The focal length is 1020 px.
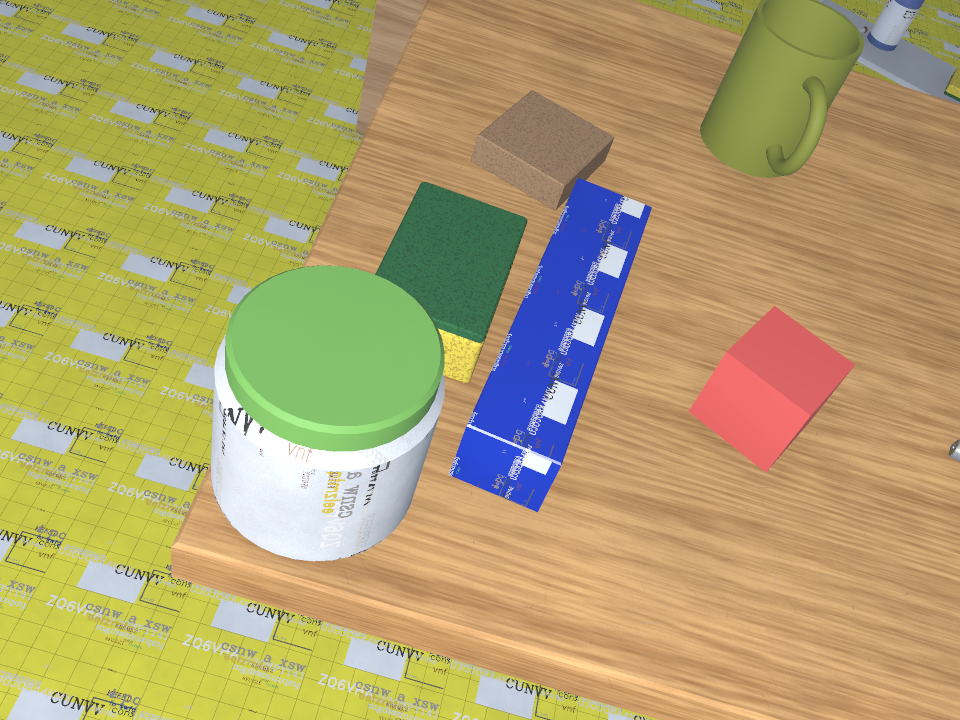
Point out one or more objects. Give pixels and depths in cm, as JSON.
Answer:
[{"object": "mug", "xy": [780, 87], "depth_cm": 61.9}, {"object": "box", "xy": [552, 349], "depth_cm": 47.6}]

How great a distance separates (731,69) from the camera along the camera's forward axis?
64.7 centimetres

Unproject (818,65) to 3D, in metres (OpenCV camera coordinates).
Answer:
(0.200, -0.174, 0.604)

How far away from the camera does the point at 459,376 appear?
0.499 meters

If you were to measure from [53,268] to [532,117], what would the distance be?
127.2cm

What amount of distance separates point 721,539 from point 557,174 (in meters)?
0.233

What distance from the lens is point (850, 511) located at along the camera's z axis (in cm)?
50.7

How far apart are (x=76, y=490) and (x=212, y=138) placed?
31.46 inches

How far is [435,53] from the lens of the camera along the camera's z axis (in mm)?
677

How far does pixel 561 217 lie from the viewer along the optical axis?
53.7 centimetres

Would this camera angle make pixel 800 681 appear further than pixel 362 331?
Yes

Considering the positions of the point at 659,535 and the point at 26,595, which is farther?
the point at 26,595

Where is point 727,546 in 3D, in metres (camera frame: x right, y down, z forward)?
(0.116, 0.087, 0.477)

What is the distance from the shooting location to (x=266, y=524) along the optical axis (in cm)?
40.3

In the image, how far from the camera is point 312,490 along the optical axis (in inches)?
14.87

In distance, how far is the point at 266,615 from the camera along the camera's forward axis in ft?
4.502

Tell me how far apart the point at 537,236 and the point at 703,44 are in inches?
10.84

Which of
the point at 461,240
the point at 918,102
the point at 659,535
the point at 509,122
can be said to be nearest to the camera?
the point at 659,535
